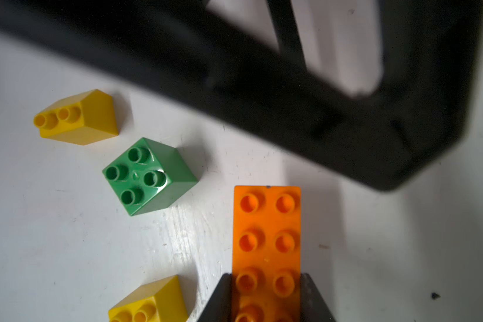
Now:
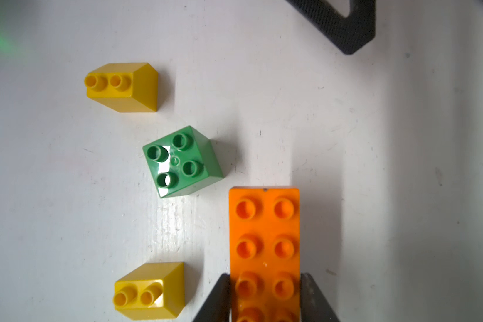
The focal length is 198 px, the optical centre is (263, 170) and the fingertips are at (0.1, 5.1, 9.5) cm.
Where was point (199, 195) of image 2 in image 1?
[178, 206]
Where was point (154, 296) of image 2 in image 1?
[147, 315]
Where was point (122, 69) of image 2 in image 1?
[70, 101]
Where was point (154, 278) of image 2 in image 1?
[146, 297]
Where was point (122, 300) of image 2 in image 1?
out of view
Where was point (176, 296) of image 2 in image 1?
[176, 310]
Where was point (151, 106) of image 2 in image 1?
[111, 131]
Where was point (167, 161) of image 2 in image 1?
[128, 178]
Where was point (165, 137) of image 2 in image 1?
[122, 155]
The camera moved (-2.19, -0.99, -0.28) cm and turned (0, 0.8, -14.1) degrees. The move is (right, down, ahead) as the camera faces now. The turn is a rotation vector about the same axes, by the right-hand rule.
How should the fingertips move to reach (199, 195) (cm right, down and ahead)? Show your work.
Same point in image 1: (178, 206)
Lens distortion: small
With the camera's turn undone = (178, 206) rotated by (0, -0.8, 14.1) degrees = (168, 184)
Disparity in x = 168 - 199 = -31 px
Pixels from centre = 168 - 263 = -95 px
Depth = (focal length * move right - pixels from centre * move ahead) / disparity = (198 * (-2.19) - (-95) * (-0.28)) / (-31) = (-433.62 - 26.6) / (-31) = -460.22 / (-31) = 14.8 cm
Right of the camera = (x - centre x) * depth / focal length = (199 - 263) * 14.8 / 198 = -4.8 cm
Down from the camera = (y - centre y) * depth / focal length = (195 - 170) * 14.8 / 198 = 1.9 cm
From the fingertips = (right, down, depth) - fingertips = (-4.8, 1.9, 14.8) - (0.1, 5.1, 9.5) = (-4.9, -3.2, 5.3) cm
Between the fingers? no
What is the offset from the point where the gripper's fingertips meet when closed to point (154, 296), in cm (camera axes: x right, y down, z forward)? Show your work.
Same point in image 1: (147, 315)
Lens distortion: small
With the camera's turn undone = (147, 315) rotated by (0, -0.8, 14.1) degrees = (111, 283)
Disparity in x = 111 - 154 = -43 px
Pixels from centre = 111 - 263 = -152 px
Depth = (focal length * move right - pixels from centre * move ahead) / disparity = (198 * (-2.19) - (-152) * (-0.28)) / (-43) = (-433.62 - 42.56) / (-43) = -476.18 / (-43) = 11.1 cm
Right of the camera: about -6.1 cm
Down from the camera: about 6.6 cm
From the fingertips = (right, down, depth) - fingertips = (-6.1, 6.6, 11.1) - (0.1, 5.1, 9.5) = (-6.2, 1.5, 1.6) cm
Between the fingers? no
